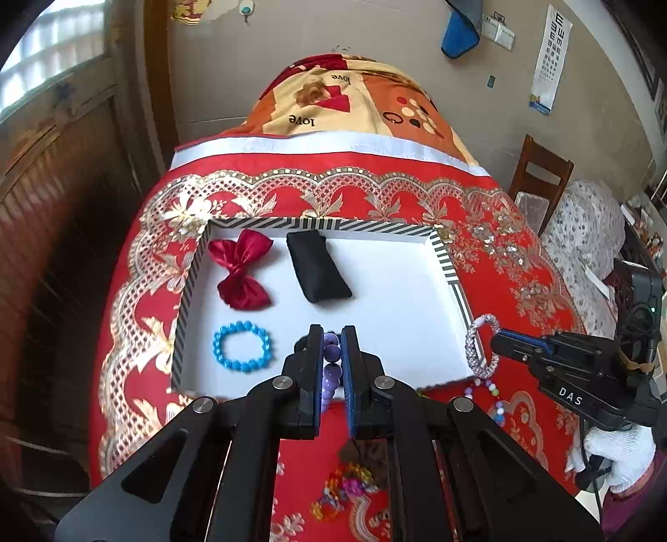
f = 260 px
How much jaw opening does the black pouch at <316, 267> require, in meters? 0.047
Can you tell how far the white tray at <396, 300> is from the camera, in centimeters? 32.1
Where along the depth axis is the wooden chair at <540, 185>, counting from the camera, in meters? 0.806
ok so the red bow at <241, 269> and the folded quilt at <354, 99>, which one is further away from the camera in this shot folded quilt
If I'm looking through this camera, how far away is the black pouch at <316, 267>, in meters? 0.297
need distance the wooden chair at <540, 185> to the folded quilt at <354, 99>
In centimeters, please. 93.5
